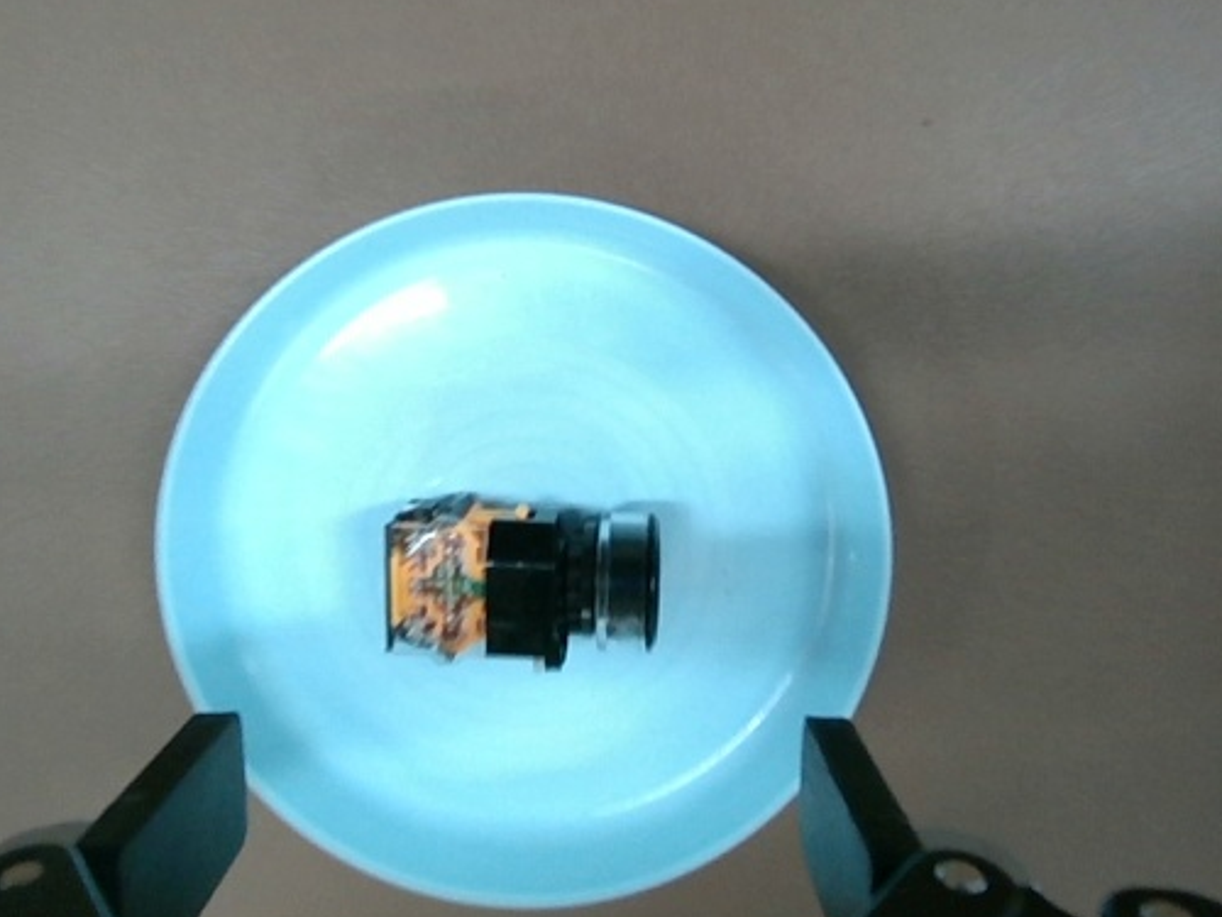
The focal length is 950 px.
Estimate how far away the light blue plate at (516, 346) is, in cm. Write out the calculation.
Actual span: about 18.6 cm
Edge pixels: (320, 252), (731, 844)
Span in pixels = sqrt((731 - 320)^2 + (844 - 252)^2) = 721 px
Distance = focal length * actual span / span in pixels = 950 * 18.6 / 721 = 24.5 cm
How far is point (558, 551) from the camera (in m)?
0.227
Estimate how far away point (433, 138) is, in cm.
24.4
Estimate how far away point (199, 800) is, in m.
0.134
